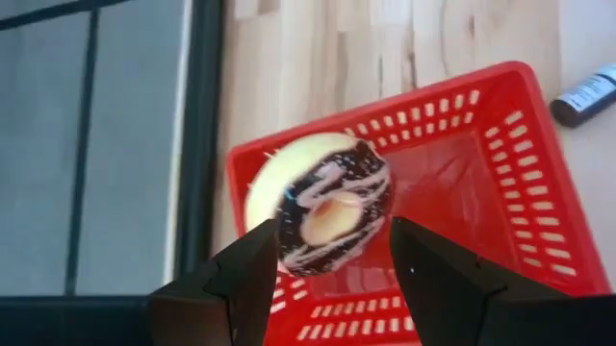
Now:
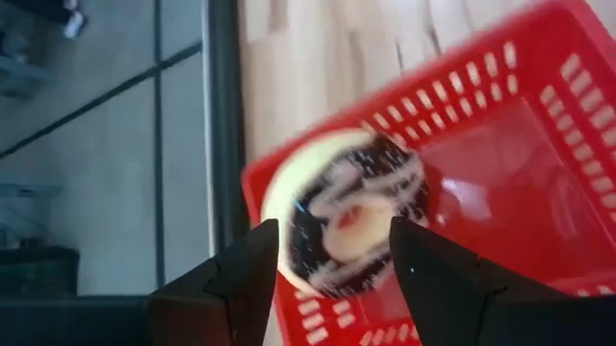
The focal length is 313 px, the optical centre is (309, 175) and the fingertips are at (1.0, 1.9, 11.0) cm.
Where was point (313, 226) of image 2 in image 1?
[296, 213]
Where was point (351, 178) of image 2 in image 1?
[336, 177]
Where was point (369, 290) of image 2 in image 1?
[327, 272]
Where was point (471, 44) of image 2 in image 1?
[448, 84]
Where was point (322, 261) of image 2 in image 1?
[298, 245]
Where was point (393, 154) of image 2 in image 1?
[371, 161]
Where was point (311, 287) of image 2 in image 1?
[282, 266]
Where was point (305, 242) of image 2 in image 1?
[286, 225]
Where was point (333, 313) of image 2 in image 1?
[291, 289]
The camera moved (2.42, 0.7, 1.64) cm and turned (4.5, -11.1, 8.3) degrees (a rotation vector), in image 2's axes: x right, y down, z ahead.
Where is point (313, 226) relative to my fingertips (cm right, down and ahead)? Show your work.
Same point in image 1: (296, 213)
Lens distortion: small
Corrected for the turn = (296, 213) rotated by (-4.5, 11.1, -8.3) degrees = (365, 236)
Shift in x = 365 − 313 = 52 px
Pixels from centre = 365 − 309 = 56 px
Depth = (focal length × move right − pixels from centre × move ahead) / shift = (313 × 2.42 − 56 × 1.64) / 52 = (757.46 − 91.84) / 52 = 665.62 / 52 = 12.8 cm
Right of the camera = (x − centre x) × depth / focal length = (313 − 309) × 12.8 / 313 = 0.2 cm
Down from the camera = (y − centre y) × depth / focal length = (226 − 175) × 12.8 / 313 = 2.1 cm
From the fingertips = (right, down, depth) − fingertips = (0.2, 2.1, 12.8) − (1.0, 1.9, 11.0) = (-0.8, 0.2, 1.8) cm
If I closed now, would that point be between the fingertips? no
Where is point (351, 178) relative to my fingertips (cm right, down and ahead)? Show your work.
Same point in image 1: (336, 177)
Lens distortion: small
Corrected for the turn = (336, 177) rotated by (-4.5, 11.1, -8.3) degrees = (401, 194)
Shift in x = 401 − 351 = 50 px
Pixels from centre = 401 − 309 = 92 px
Depth = (focal length × move right − pixels from centre × move ahead) / shift = (313 × 2.42 − 92 × 1.64) / 50 = (757.46 − 150.88) / 50 = 606.58 / 50 = 12.1 cm
Right of the camera = (x − centre x) × depth / focal length = (351 − 309) × 12.1 / 313 = 1.6 cm
Down from the camera = (y − centre y) × depth / focal length = (178 − 175) × 12.1 / 313 = 0.1 cm
From the fingertips = (right, down, depth) − fingertips = (1.6, 0.1, 12.1) − (1.0, 1.9, 11.0) = (0.6, -1.8, 1.1) cm
If I closed now, would that point be between the fingertips? no
